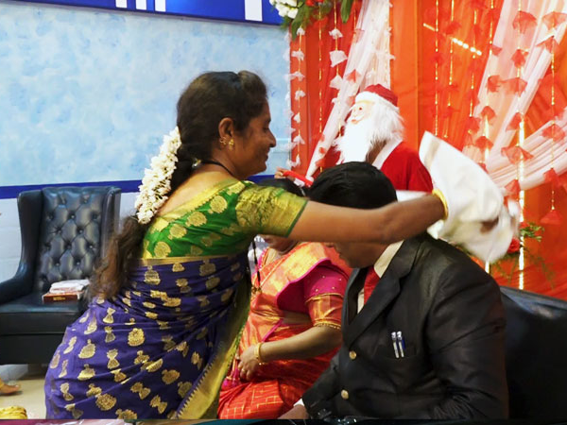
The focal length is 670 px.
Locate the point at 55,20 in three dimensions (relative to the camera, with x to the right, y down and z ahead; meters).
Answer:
(-1.81, -1.53, 5.33)

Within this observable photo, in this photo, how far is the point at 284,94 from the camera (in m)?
6.43

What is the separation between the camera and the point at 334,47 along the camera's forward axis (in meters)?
5.26

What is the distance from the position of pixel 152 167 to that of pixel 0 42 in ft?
13.6

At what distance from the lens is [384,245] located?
1466mm

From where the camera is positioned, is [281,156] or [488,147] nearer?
[488,147]

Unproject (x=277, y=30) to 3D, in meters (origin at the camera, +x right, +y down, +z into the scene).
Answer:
(-0.06, -1.75, 6.42)

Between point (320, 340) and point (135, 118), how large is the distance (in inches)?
168

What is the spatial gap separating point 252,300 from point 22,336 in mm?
2505

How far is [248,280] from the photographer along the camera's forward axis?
160cm

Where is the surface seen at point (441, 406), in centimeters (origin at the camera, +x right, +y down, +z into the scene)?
(30, 37, 128)

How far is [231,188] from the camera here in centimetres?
139

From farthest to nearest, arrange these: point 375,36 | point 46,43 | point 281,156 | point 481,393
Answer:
point 281,156, point 46,43, point 375,36, point 481,393

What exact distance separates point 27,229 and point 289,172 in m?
2.22

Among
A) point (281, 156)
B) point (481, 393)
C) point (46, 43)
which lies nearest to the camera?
point (481, 393)

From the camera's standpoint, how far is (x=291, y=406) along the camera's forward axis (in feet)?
6.25

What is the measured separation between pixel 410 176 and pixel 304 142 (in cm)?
201

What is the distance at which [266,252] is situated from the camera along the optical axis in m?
2.21

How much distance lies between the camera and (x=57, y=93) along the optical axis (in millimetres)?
5378

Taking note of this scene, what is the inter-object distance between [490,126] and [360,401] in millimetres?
2456

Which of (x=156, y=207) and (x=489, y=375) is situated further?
(x=156, y=207)

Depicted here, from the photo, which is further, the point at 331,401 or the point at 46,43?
the point at 46,43

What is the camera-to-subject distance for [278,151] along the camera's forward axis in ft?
21.1
